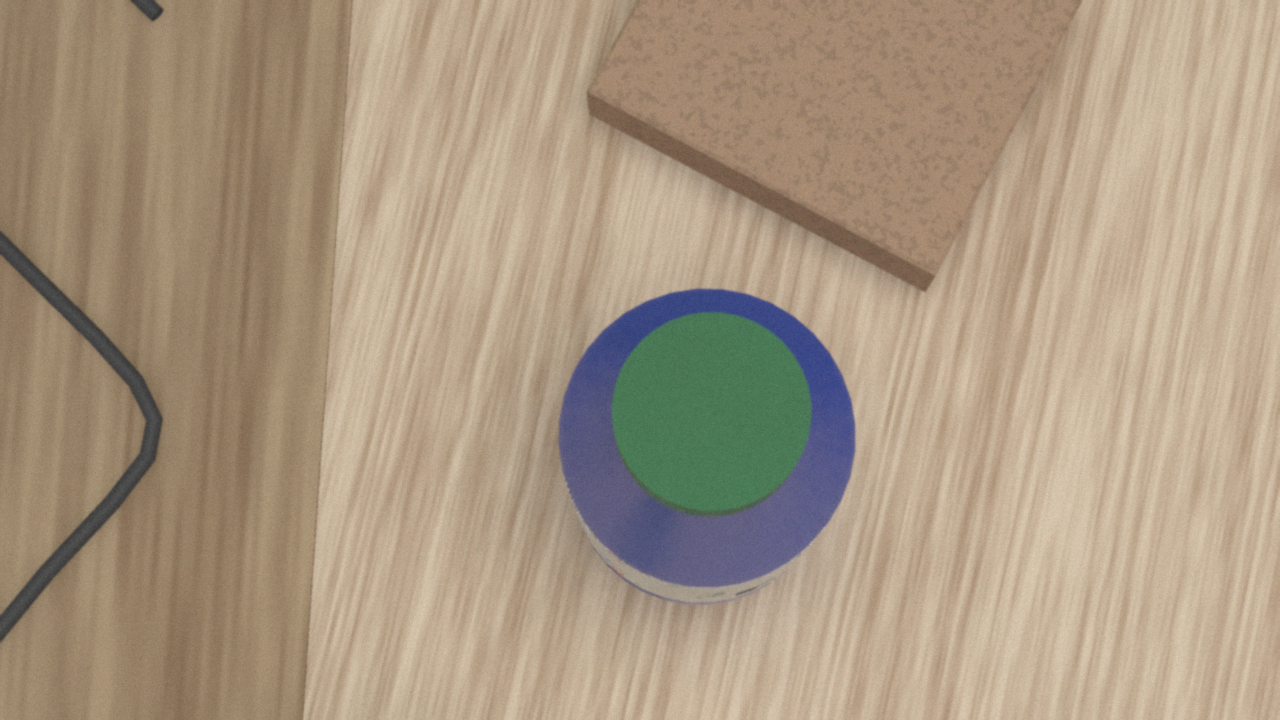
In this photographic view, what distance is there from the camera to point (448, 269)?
21.64 inches

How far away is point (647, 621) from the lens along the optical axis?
0.54 m

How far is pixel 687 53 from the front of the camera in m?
0.53

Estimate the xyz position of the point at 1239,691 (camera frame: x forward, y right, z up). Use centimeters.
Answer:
(53.9, 11.4, -6.3)

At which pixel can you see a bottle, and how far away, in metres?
(705,444), 0.424 metres

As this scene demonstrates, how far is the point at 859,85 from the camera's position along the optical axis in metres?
0.53

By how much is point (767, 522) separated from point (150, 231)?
6.40 inches

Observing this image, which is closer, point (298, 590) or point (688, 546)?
point (688, 546)

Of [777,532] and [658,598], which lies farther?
[658,598]

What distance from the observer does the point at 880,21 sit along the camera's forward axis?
533 millimetres

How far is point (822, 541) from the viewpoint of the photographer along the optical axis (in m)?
0.54

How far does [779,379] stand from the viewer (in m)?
0.43

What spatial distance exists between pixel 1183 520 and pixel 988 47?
98 mm

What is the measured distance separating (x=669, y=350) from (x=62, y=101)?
17.9 cm

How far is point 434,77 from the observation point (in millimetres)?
555

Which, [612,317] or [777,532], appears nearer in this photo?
[777,532]

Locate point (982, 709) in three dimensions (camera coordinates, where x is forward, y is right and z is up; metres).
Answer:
(0.539, 0.065, -0.066)

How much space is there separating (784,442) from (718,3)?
0.14 m
